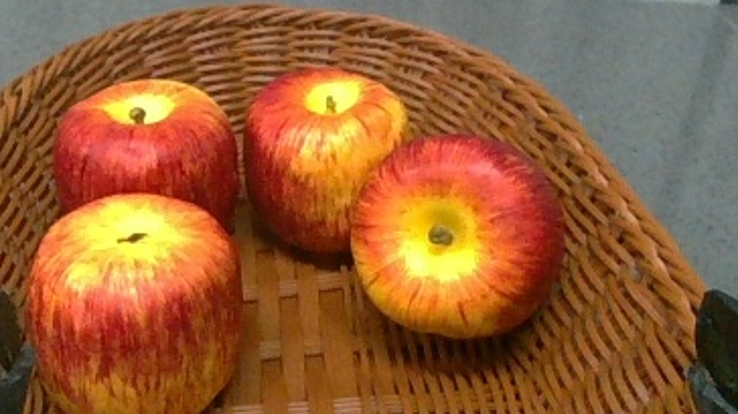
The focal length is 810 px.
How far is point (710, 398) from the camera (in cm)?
9.1
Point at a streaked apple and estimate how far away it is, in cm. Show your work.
Pixel: (459, 222)
Edges: (351, 236), (562, 236)
Span in the image = 562 - 351 = 211 px
True span: about 6.8 cm
Depth = focal length * true span / span in the image = 810 * 6.8 / 211 = 26.1 cm
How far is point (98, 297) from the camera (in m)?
0.228
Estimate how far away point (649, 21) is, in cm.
61.7
